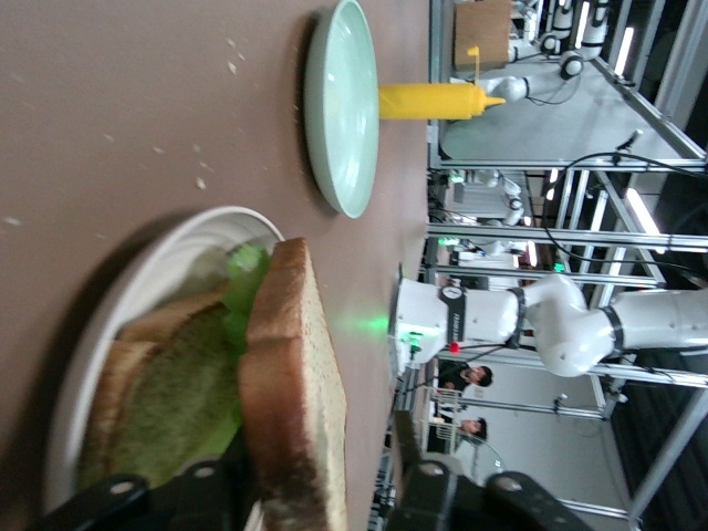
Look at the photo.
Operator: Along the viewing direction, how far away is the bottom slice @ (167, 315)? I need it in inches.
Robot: ~7.7in
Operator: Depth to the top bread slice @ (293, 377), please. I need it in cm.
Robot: ~12.9cm
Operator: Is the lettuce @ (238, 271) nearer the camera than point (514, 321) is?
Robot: yes
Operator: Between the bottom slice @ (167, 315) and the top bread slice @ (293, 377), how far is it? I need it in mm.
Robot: ~96mm
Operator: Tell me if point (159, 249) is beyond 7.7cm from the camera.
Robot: yes
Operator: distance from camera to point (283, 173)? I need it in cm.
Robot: ~33.9cm
